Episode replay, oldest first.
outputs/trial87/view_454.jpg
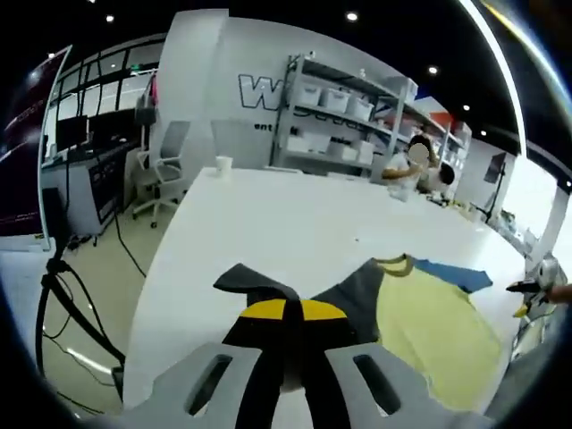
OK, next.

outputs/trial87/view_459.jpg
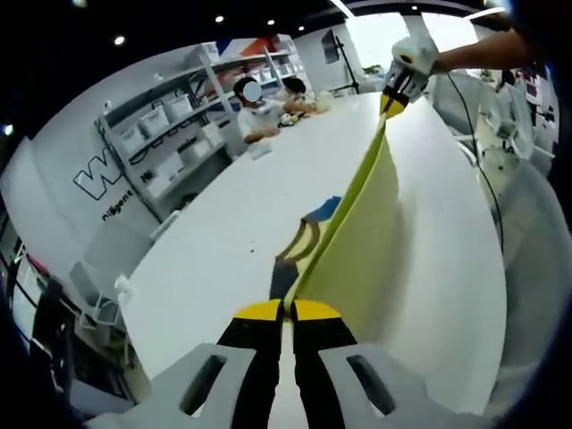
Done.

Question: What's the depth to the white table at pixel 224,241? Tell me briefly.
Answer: 53.9 cm from the camera.

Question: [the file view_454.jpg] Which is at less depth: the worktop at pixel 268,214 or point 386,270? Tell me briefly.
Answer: Closer: point 386,270

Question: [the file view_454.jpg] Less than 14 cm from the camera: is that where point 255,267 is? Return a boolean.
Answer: False

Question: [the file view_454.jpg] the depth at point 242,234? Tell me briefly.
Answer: Around 42.4 cm.

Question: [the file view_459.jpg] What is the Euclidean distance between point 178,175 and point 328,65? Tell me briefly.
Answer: Estimated: 424.7 cm.

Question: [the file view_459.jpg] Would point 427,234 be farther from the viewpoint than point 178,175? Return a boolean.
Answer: False

